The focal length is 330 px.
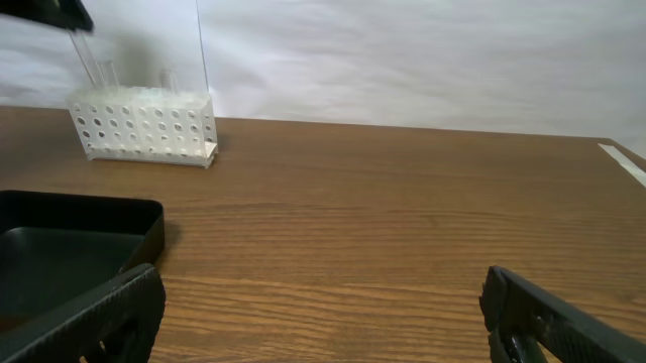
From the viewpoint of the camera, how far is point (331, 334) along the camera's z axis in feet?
0.88

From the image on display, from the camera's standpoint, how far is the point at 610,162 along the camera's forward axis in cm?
55.6

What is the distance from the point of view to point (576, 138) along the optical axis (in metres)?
0.64

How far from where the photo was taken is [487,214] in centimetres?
41.8

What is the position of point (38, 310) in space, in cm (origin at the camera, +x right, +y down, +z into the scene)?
(-23.3, 10.3, 27.0)

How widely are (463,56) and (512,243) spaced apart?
34.4 centimetres

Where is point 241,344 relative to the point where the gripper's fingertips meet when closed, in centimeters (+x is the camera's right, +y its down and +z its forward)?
(-6.3, 9.4, 15.8)

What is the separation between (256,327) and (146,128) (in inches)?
12.63

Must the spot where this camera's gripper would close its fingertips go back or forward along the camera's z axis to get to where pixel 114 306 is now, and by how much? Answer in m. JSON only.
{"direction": "back", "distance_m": 0.021}

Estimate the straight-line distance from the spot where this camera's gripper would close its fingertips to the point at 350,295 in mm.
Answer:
216

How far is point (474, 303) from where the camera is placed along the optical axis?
0.30 metres

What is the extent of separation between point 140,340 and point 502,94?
666 millimetres

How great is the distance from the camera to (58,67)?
0.58m

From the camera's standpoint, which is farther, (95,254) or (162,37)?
(162,37)

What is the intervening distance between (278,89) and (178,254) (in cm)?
36.9

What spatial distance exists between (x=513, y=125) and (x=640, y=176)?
0.20 meters

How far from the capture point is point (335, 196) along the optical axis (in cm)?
43.3

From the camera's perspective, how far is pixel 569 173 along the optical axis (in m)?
0.52

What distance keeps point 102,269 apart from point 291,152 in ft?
0.98

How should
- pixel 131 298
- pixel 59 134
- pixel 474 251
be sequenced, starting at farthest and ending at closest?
pixel 59 134 → pixel 474 251 → pixel 131 298

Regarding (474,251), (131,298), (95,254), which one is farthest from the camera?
(474,251)

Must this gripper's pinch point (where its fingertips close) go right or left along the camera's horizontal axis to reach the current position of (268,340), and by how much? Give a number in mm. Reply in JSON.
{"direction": "left", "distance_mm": 42}

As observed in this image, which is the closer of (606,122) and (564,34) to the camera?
(564,34)

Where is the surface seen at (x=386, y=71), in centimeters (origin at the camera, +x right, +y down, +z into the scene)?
(11.3, -20.0, 57.9)

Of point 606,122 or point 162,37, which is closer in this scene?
point 162,37

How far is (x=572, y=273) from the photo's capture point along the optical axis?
1.111 ft

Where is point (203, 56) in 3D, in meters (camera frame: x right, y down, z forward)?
(-0.205, -0.222, 0.571)
